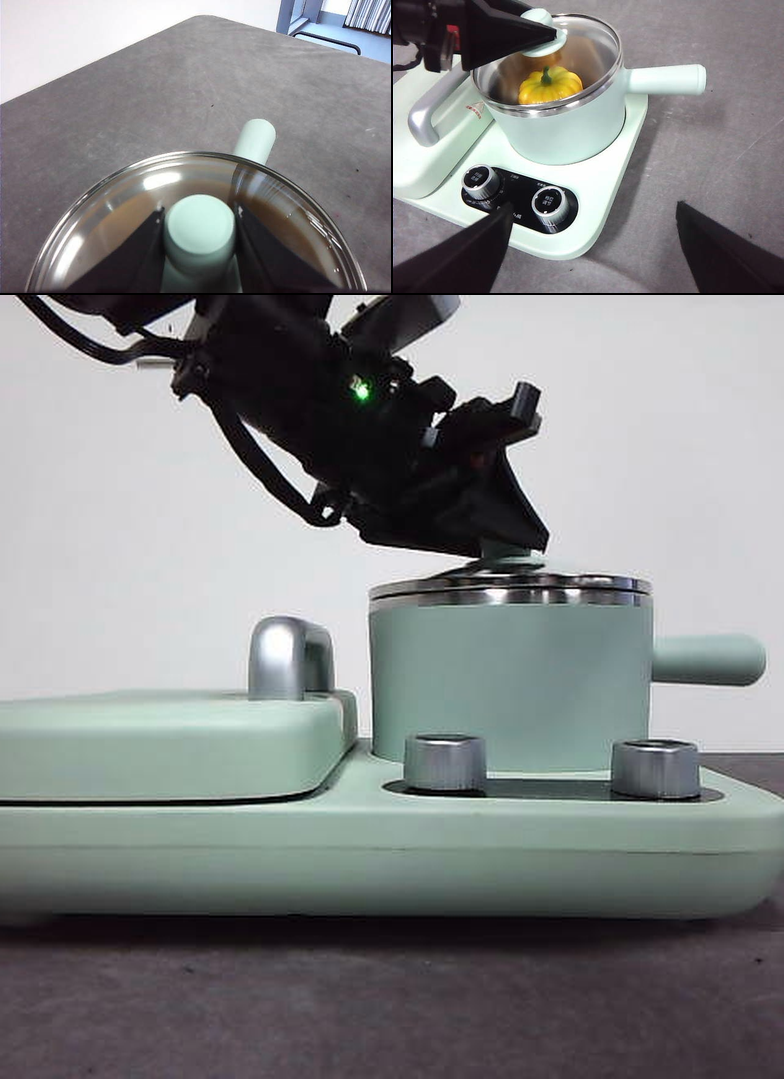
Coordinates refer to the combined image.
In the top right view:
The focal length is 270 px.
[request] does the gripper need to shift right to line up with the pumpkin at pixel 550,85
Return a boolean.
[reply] False
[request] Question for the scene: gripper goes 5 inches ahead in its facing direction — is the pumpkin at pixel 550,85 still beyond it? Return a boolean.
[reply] True
